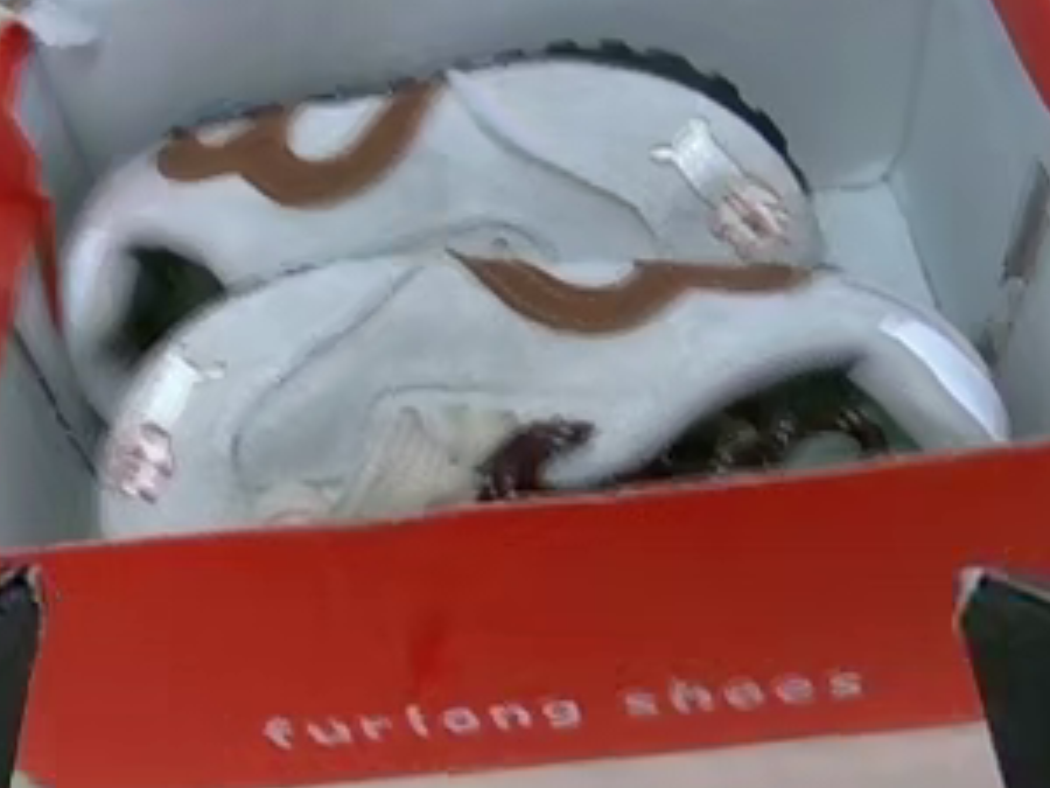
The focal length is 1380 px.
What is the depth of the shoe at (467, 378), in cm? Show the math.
True span ≈ 14.2 cm
Edges: (115, 422), (938, 320)
Span in the image = √((938 - 115)² + (422 - 320)²) = 829 px
Depth = focal length × true span / span in the image = 1380 × 14.2 / 829 = 23.6 cm
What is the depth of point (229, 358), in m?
0.250
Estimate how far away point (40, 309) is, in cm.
28.9
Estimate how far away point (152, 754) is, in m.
0.249
